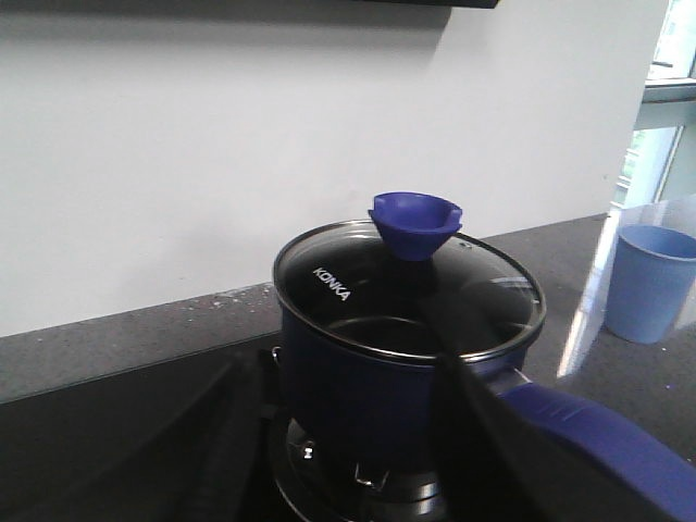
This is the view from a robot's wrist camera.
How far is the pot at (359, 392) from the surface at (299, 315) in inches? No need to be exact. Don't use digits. two inches
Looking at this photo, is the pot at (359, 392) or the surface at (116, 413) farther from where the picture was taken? the surface at (116, 413)
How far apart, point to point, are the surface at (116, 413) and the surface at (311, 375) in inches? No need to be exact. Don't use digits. eight inches
